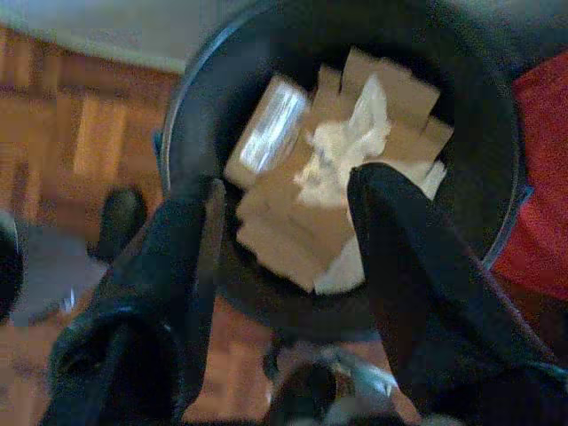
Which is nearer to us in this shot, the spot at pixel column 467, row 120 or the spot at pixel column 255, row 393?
The spot at pixel column 467, row 120 is nearer the lens.

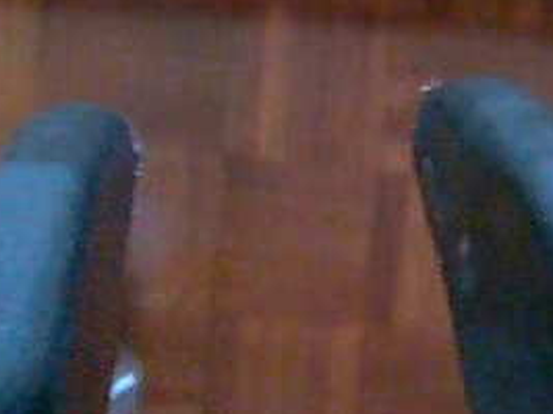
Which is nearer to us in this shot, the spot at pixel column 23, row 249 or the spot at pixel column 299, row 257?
The spot at pixel column 23, row 249 is nearer the lens.

